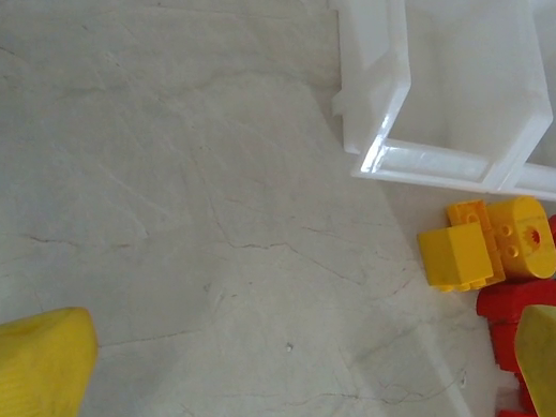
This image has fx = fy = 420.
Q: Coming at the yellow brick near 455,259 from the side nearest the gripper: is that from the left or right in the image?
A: left
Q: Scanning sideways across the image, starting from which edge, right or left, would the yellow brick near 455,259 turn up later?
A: left
